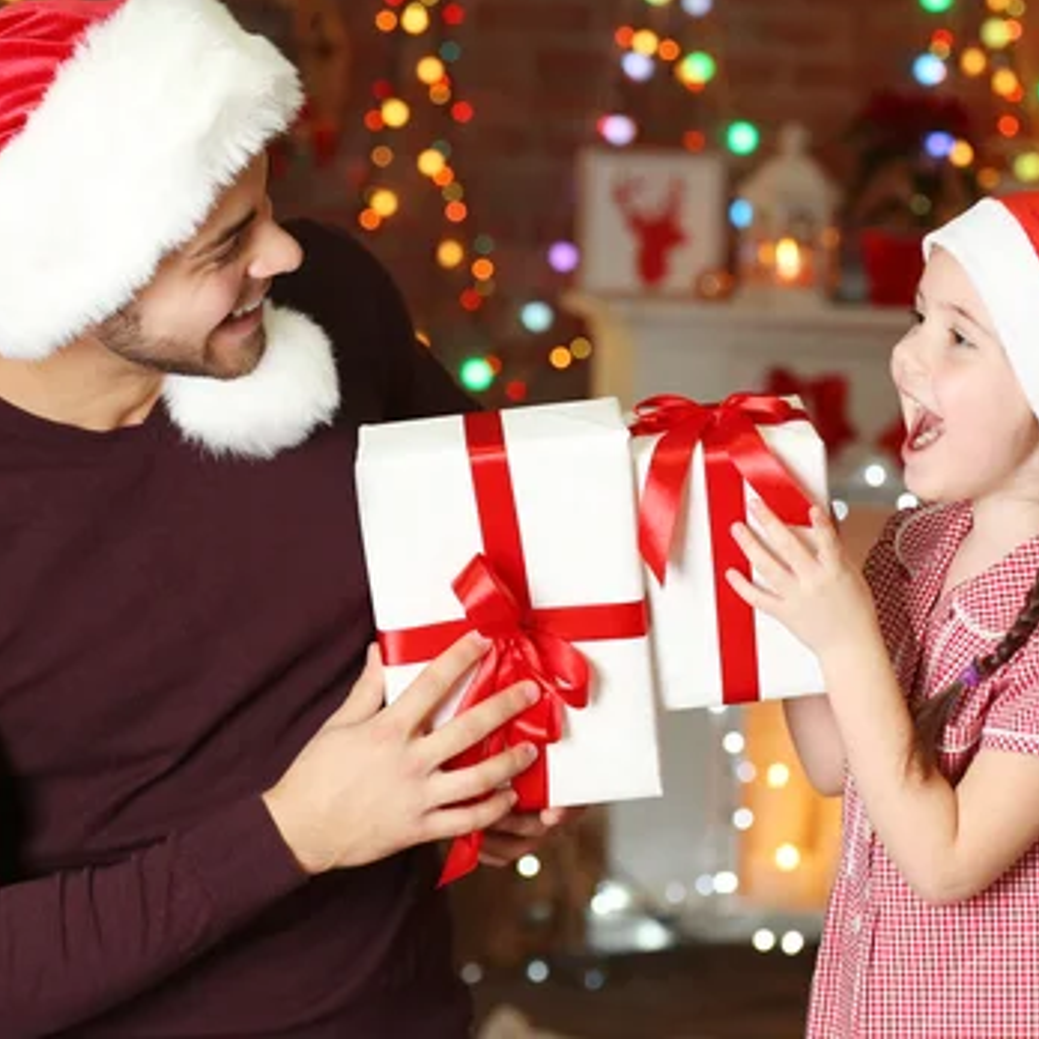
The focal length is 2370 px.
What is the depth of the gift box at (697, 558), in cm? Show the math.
Opposite edges: (729, 395), (755, 702)
True size ≈ 22.6 cm
Apparent size = √((755 − 729)² + (702 − 395)²) = 308 px
Depth = focal length × true size ÷ apparent size = 2370 × 22.6 ÷ 308 = 173.9 cm
